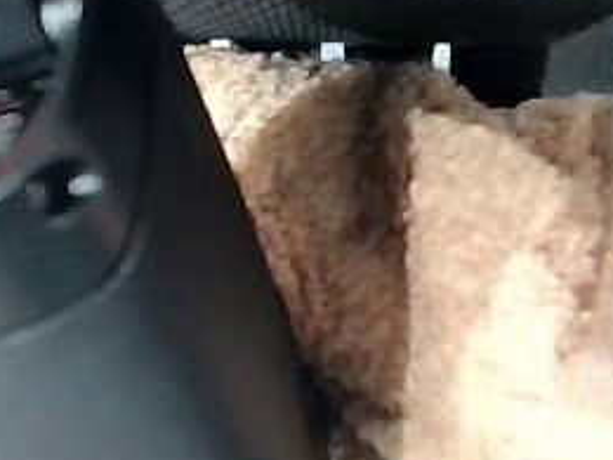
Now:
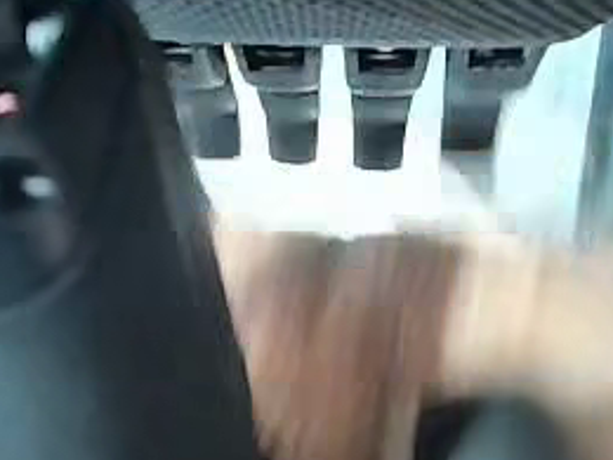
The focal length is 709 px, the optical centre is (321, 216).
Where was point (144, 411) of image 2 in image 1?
on the gripper
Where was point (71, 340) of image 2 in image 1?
on the gripper
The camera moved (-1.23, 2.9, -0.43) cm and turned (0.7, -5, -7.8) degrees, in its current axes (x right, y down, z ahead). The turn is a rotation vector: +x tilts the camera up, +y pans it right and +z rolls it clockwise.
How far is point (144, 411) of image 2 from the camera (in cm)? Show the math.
In image 1: it moves with the camera, so can't triangulate
Depth ≈ 7.2 cm
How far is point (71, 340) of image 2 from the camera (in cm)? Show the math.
In image 1: it moves with the camera, so can't triangulate
Depth ≈ 6.2 cm
